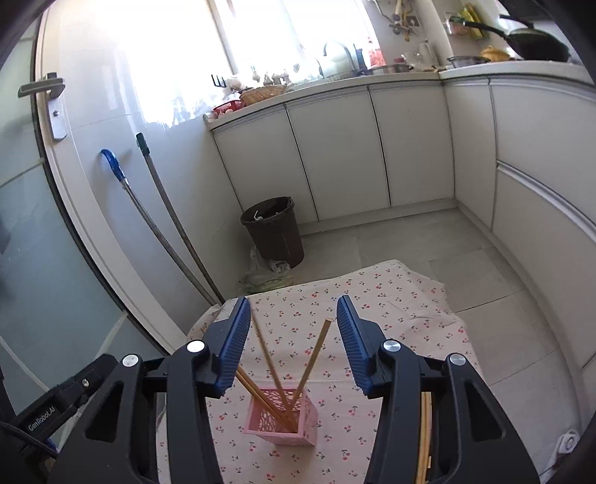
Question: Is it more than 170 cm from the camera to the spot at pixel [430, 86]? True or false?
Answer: false

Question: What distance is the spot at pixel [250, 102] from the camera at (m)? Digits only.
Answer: 1.023

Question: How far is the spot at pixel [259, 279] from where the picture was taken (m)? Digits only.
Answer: 1.052

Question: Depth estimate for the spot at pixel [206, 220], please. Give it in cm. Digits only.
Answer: 92.6

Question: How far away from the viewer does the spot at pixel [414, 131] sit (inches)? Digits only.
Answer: 35.6

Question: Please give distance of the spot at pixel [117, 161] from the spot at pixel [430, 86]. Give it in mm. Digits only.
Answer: 1292

